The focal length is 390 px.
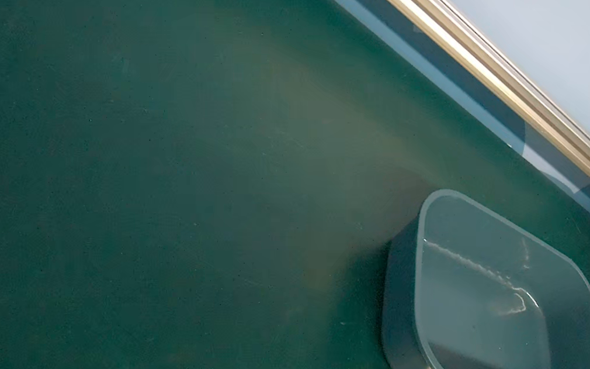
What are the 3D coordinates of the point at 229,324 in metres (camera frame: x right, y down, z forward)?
(-0.041, 0.087, 0.266)

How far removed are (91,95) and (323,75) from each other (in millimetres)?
195

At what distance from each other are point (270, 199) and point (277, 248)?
0.124 ft

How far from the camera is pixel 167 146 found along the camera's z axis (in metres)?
0.304

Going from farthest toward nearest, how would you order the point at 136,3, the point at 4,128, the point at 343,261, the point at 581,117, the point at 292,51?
1. the point at 581,117
2. the point at 292,51
3. the point at 136,3
4. the point at 343,261
5. the point at 4,128

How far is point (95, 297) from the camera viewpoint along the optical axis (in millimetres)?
247

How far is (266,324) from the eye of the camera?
274 millimetres

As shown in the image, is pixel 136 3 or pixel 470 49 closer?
pixel 136 3

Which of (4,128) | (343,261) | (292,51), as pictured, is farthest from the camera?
(292,51)

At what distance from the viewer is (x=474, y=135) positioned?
47.5cm

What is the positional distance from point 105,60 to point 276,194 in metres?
0.143

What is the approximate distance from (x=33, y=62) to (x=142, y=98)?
0.060m

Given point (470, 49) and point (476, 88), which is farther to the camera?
point (476, 88)

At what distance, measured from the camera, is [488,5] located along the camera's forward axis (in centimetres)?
42.0

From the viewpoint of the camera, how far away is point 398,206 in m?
0.368

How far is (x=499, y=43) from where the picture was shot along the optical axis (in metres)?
0.438

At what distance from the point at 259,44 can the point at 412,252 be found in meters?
0.227

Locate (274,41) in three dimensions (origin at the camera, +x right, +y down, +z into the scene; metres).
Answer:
(-0.015, -0.123, 0.392)

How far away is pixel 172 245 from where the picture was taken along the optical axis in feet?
0.900

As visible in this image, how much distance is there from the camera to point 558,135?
0.431 m

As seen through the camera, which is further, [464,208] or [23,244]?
[464,208]

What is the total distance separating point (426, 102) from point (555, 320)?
272mm

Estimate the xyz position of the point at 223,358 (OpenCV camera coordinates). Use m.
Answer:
(-0.044, 0.104, 0.255)
